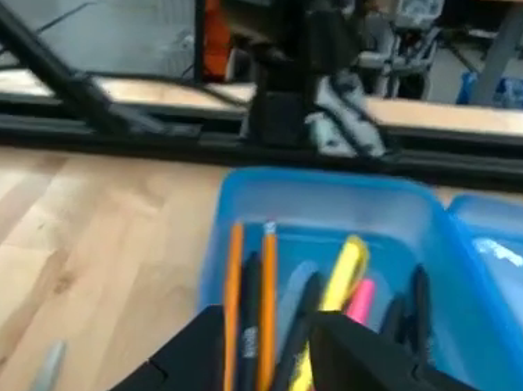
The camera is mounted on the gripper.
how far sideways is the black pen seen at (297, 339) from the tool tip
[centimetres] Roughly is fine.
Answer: Just about 3 centimetres right.
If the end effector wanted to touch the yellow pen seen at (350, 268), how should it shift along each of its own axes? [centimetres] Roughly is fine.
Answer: The gripper should go 6 centimetres right, 5 centimetres down and 15 centimetres forward.
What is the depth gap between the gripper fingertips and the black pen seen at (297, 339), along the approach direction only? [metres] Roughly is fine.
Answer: Close to 0.10 metres.
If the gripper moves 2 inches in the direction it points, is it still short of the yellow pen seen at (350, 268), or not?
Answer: yes
